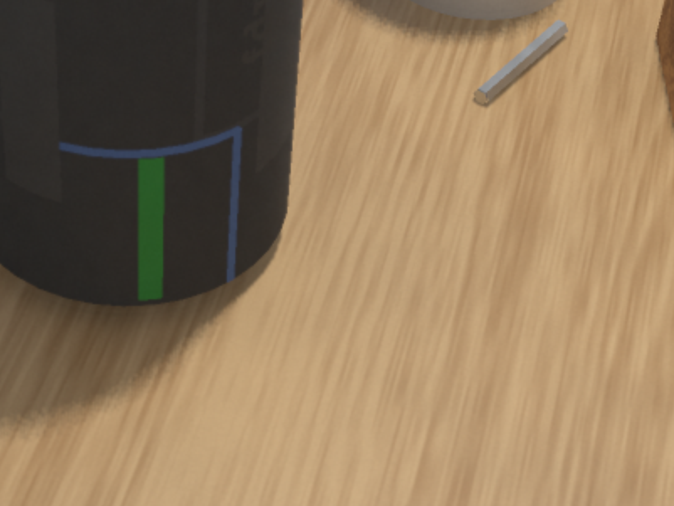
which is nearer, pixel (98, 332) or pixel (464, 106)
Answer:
pixel (98, 332)
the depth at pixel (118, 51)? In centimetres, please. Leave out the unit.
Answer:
33.6
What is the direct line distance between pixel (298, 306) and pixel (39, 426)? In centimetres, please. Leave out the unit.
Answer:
6.2
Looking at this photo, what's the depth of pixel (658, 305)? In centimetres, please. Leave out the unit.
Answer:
40.3
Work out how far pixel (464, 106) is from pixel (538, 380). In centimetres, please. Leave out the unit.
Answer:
8.8
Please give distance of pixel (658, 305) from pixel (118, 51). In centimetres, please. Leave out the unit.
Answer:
13.6
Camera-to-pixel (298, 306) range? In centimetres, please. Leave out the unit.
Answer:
39.4
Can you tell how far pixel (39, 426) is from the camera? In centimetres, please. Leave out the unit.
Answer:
36.6
